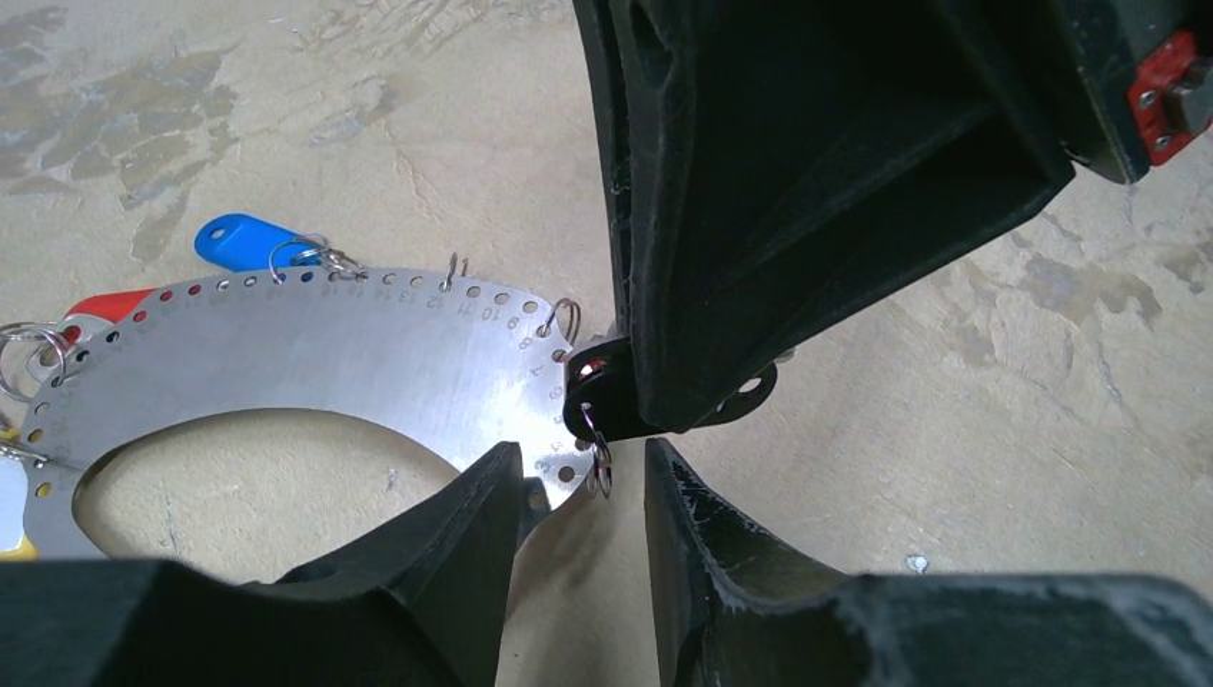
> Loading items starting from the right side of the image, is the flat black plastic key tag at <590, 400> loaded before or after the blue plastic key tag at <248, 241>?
Before.
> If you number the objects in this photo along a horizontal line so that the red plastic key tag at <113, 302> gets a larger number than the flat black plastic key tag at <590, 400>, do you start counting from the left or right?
Right.
